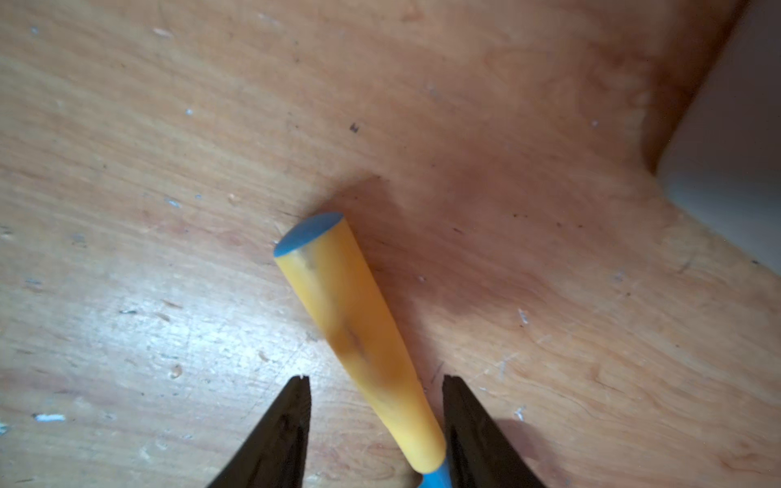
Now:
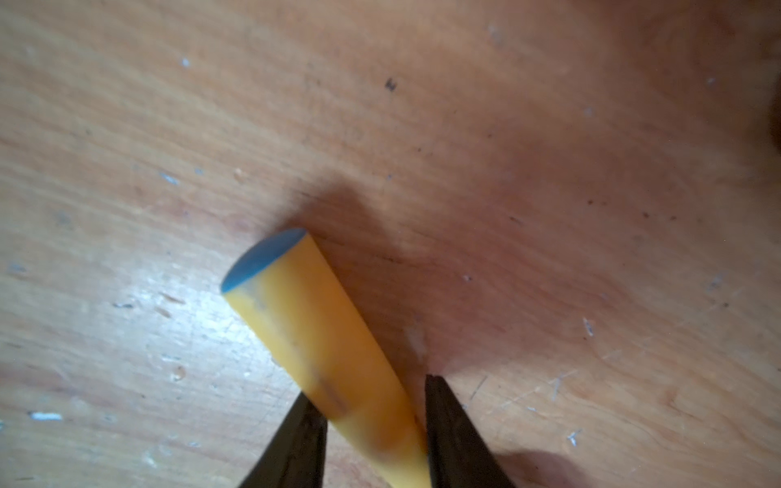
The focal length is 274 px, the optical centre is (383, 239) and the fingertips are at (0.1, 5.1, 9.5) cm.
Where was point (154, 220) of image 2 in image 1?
[159, 237]
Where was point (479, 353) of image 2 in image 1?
[436, 342]
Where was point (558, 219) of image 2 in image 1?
[491, 229]
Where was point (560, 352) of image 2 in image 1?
[502, 338]
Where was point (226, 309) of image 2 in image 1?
[219, 311]
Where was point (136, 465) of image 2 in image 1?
[133, 461]
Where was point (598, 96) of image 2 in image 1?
[513, 135]
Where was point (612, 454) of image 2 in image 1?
[553, 425]
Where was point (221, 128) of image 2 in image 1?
[218, 162]
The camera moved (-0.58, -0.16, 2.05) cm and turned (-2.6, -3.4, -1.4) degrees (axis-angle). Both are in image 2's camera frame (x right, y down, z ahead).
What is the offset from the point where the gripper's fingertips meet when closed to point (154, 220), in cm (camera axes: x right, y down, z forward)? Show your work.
In image 1: (159, 237)
Lens distortion: small
Without the rotation = (159, 237) rotated by (2.6, 3.4, 1.4) degrees = (185, 220)
Shift in x = 185 - 154 = 31 px
Pixels from centre = 185 - 383 = -198 px
Depth = (focal length × move right - pixels from centre × move ahead) / shift = (274 × (-0.58) - (-198) × 2.05) / 31 = (-158.92 - (-405.9)) / 31 = 246.98 / 31 = 8.0 cm
Right of the camera = (x - centre x) × depth / focal length = (154 - 383) × 8.0 / 274 = -6.7 cm
Down from the camera = (y - centre y) × depth / focal length = (220 - 239) × 8.0 / 274 = -0.6 cm
Offset = (right, down, depth) - fingertips = (-6.7, -0.6, 8.0) - (0.1, 5.1, 9.5) = (-6.8, -5.7, -1.5) cm
Between the fingers? no
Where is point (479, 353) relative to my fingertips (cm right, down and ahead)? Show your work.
In image 1: (436, 342)
Lens distortion: small
Without the rotation = (436, 342) rotated by (2.6, 3.4, 1.4) degrees = (450, 331)
Shift in x = 450 - 479 = -29 px
Pixels from centre = 450 - 383 = 67 px
Depth = (focal length × move right - pixels from centre × move ahead) / shift = (274 × (-0.58) - 67 × 2.05) / (-29) = (-158.92 - 137.35) / (-29) = -296.27 / (-29) = 10.2 cm
Right of the camera ≈ 3.6 cm
Down from the camera ≈ 4.0 cm
Offset = (right, down, depth) - fingertips = (3.6, 4.0, 10.2) - (0.1, 5.1, 9.5) = (3.5, -1.1, 0.7) cm
Between the fingers? maybe
